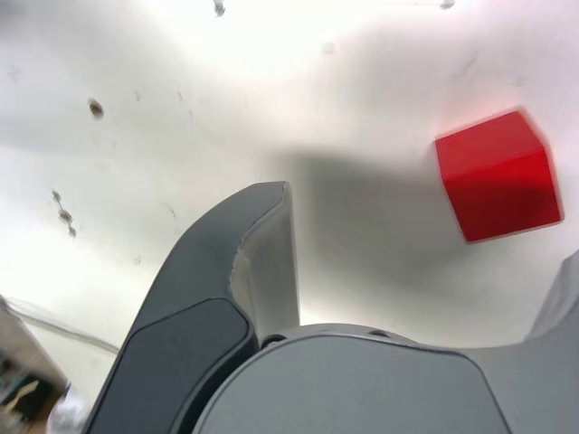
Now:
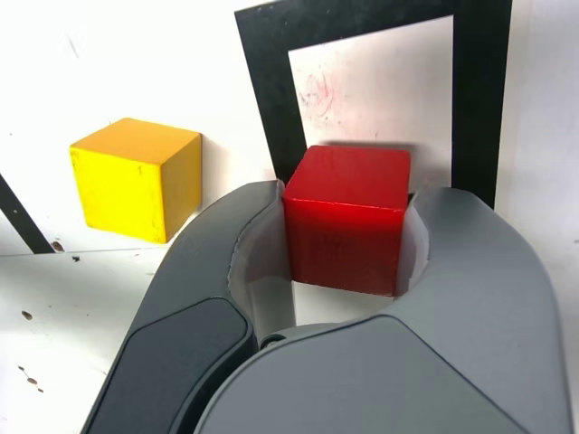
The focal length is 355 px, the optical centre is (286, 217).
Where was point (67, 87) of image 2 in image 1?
out of view
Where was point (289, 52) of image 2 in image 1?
out of view
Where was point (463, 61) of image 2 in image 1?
out of view
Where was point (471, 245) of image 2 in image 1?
out of view
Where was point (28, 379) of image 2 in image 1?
[61, 213]
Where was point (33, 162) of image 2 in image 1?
out of view
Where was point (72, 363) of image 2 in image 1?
[135, 193]
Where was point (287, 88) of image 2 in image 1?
out of view
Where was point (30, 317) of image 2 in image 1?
[99, 114]
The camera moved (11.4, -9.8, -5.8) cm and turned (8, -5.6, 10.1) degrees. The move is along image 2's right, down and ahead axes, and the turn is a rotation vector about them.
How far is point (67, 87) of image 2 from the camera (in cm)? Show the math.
In image 1: out of view, so can't triangulate
Depth ≈ 17.1 cm
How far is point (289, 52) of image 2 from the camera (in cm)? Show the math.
In image 1: out of view, so can't triangulate
Depth ≈ 14.2 cm
